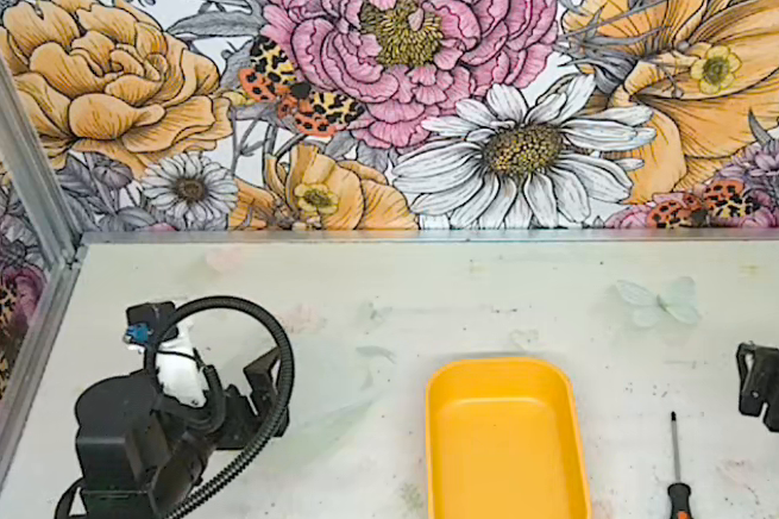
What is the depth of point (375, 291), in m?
1.187
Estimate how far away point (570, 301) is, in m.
1.179
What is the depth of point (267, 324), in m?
0.667
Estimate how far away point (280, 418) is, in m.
0.627
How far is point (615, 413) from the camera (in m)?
1.066
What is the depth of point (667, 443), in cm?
102.9
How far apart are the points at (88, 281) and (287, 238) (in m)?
0.267
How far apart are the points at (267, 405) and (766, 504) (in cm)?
55.8
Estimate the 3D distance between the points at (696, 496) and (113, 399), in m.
0.633
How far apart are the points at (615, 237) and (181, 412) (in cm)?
73.7
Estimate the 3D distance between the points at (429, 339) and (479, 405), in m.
0.124
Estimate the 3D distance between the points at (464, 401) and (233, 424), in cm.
35.0
